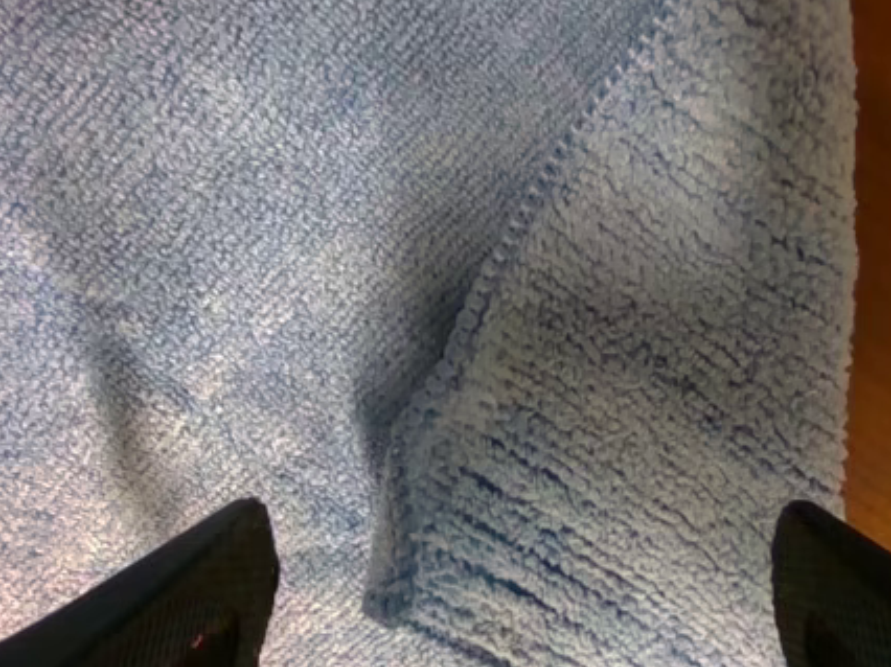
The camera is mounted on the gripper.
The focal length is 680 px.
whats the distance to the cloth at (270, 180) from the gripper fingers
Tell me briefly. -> The fingertips are 2.9 inches from the cloth at (270, 180).
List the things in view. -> Blue-grey cloth, brown surface, two dark gripper fingers
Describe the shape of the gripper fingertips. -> Rounded at the ends
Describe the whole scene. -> A blue-grey terry-textured cloth fills most of the view, with part of it folded over on the right so its stitched edge runs across the middle. A strip of brown surface shows along the right side. Two dark gripper fingers reach in from the bottom corners.
